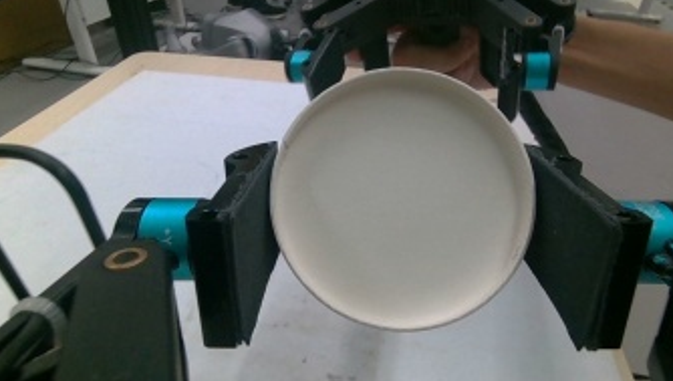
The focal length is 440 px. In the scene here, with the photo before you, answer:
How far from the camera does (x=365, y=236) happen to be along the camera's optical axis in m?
0.088

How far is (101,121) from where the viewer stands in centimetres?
48.0

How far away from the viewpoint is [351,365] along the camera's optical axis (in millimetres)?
257

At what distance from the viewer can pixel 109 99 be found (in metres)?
0.520

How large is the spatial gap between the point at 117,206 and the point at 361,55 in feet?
0.811

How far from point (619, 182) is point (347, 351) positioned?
1.471 meters

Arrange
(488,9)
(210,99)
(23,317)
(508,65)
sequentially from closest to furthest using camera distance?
(23,317) → (508,65) → (488,9) → (210,99)

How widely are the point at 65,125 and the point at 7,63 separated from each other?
2055 mm

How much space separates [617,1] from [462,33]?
12.863 ft

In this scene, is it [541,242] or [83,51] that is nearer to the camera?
[541,242]

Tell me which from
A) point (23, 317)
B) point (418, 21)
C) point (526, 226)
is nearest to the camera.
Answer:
point (23, 317)

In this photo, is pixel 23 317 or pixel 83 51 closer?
pixel 23 317

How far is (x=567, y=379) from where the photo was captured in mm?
249

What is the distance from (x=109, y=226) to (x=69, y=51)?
220.8 centimetres

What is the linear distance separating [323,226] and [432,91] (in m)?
0.036

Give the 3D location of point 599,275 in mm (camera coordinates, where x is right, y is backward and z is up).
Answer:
(42, -67, -13)

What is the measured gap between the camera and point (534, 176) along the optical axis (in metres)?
0.085

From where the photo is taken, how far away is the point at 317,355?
262 mm

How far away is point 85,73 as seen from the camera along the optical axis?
77.98 inches

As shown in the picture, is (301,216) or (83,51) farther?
(83,51)

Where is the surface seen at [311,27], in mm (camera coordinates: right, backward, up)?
(-13, -227, 86)

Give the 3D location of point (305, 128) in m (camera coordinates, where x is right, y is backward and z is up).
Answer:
(-0.006, -0.091, 0.013)

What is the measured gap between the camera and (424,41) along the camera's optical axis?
0.243m
